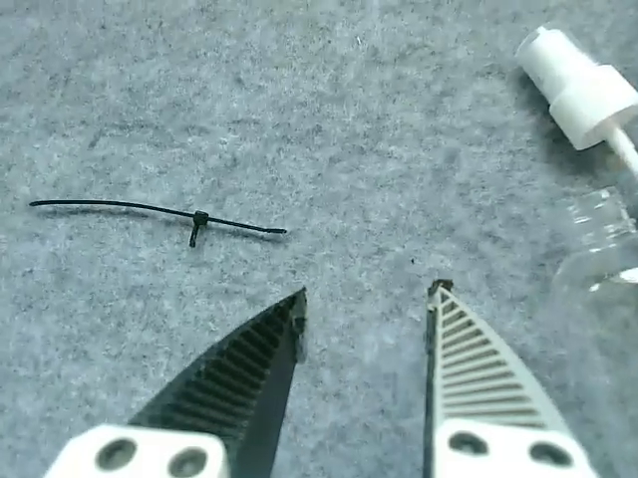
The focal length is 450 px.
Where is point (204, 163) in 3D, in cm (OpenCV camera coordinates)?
(-4.6, -3.0, 18.1)

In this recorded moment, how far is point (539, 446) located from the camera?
74 millimetres

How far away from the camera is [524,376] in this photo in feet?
0.300

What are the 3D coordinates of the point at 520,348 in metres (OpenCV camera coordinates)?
(0.068, 0.037, 0.151)

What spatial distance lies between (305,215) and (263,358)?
74 mm

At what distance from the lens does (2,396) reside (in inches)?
7.10

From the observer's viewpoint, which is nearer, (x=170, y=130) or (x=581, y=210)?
(x=581, y=210)

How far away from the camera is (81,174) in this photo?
0.624 feet

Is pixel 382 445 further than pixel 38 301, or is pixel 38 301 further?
pixel 38 301

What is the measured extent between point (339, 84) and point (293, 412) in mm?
125

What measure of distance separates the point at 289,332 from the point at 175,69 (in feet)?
0.423

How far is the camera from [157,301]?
175 mm

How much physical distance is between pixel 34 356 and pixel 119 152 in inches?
3.49

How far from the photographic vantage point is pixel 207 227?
0.580ft

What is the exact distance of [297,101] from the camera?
0.586ft

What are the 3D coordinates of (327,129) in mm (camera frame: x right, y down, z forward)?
(3, -42, 175)

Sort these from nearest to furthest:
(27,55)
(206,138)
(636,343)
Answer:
1. (636,343)
2. (206,138)
3. (27,55)

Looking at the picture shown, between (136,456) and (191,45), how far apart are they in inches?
6.61

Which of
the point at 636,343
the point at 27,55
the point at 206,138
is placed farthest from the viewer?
the point at 27,55

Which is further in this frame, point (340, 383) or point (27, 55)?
point (27, 55)

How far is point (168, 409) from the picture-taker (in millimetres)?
86

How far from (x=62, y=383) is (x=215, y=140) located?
0.371 feet

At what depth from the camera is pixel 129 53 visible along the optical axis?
196 mm
